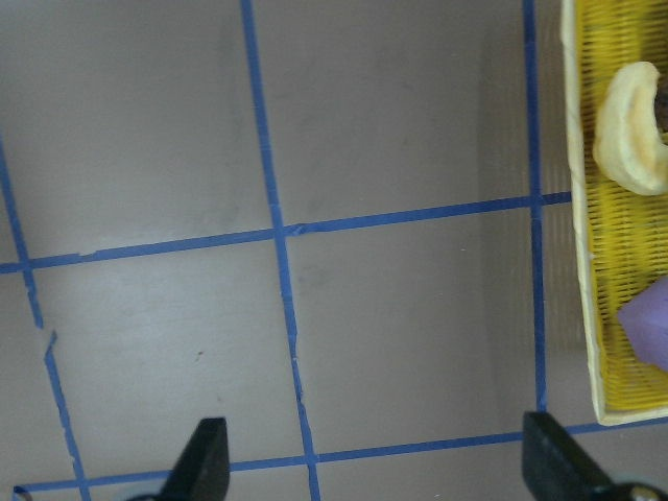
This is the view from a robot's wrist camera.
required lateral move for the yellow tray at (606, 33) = Right
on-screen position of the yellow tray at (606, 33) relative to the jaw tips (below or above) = Above
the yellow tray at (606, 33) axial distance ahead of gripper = 27.2 centimeters
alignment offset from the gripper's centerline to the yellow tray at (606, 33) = Right: 21.4 centimeters and up: 21.5 centimeters
